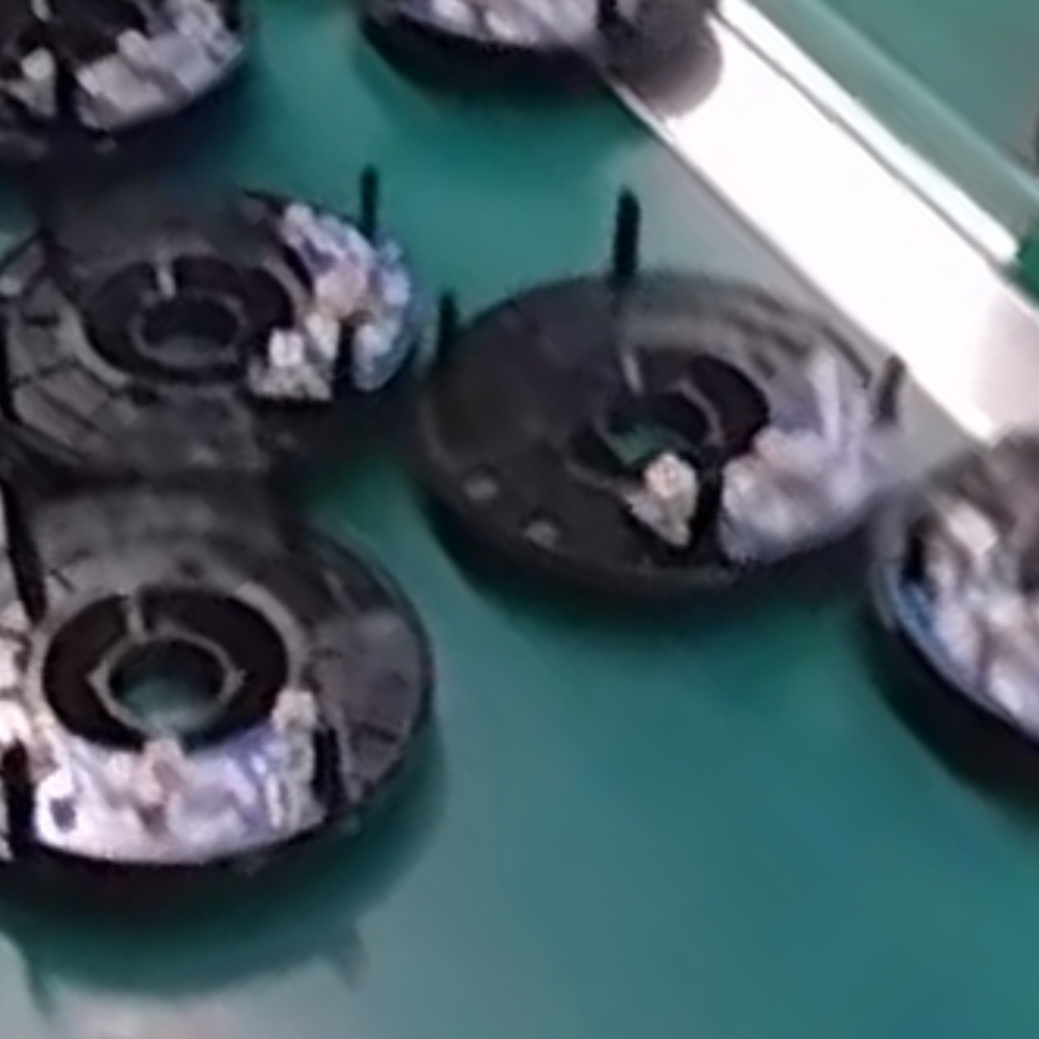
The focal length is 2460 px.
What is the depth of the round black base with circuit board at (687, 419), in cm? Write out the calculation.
Opposite edges: (412, 400), (900, 400)
Actual span ≈ 10.7 cm
Apparent span = 900 − 412 = 488 px
Depth = focal length × actual span / apparent span = 2460 × 10.7 / 488 = 53.9 cm
